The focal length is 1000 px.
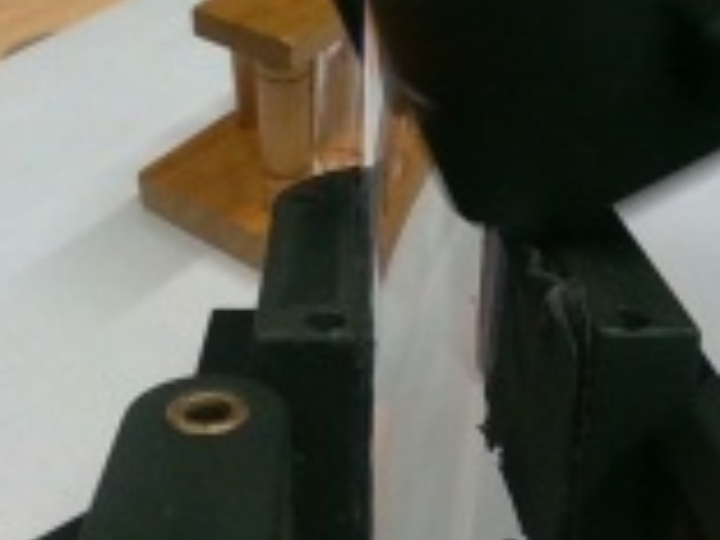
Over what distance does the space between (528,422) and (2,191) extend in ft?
0.983

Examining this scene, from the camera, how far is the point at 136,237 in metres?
0.329

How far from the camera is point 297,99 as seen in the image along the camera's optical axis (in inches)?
11.36

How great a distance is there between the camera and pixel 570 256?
0.080m

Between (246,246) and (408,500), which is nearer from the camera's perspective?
(408,500)

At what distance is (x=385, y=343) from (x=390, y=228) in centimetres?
1.2

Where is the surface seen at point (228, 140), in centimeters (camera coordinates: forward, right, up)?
(34.3, -4.6, 4.5)

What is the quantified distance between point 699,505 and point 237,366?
38 millimetres

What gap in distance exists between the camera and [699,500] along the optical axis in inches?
2.72

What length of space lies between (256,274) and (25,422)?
0.276 ft

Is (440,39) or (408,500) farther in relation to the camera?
(408,500)

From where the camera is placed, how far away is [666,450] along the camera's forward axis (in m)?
0.075

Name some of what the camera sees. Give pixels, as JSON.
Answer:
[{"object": "clear test tube", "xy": [422, 431]}]

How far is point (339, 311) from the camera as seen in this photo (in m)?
0.079

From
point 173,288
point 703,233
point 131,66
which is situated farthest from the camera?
point 131,66

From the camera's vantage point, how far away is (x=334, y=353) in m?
0.076

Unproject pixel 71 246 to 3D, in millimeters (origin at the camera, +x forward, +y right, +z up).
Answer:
(324, -94, 8)

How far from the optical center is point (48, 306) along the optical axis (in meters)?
0.304
